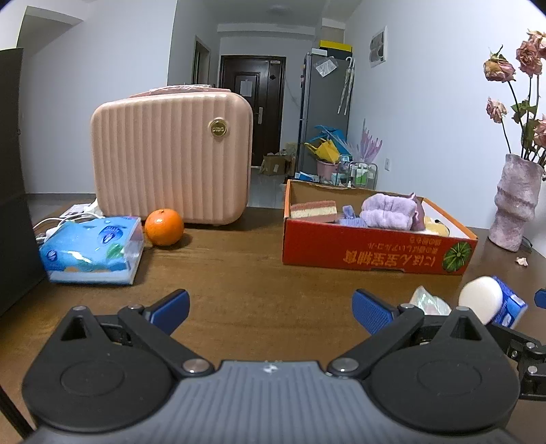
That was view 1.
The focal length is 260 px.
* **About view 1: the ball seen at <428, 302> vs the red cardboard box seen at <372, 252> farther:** the red cardboard box
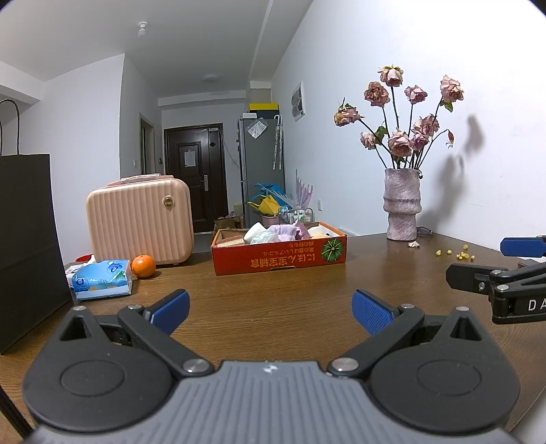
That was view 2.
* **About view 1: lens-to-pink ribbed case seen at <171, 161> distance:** 15.4 inches
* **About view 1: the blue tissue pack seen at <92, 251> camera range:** 10.1 inches
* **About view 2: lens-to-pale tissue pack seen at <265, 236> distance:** 23.9 inches
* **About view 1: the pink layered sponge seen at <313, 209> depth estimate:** 14.9 inches
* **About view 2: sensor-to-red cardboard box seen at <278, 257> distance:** 23.5 inches
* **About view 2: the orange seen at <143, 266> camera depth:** 22.4 inches
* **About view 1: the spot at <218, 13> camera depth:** 114.1 inches
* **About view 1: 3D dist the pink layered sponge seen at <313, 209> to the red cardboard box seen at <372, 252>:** 4.3 inches
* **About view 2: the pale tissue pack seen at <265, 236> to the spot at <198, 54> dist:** 126.8 inches
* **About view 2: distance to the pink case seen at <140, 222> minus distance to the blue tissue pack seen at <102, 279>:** 6.9 inches
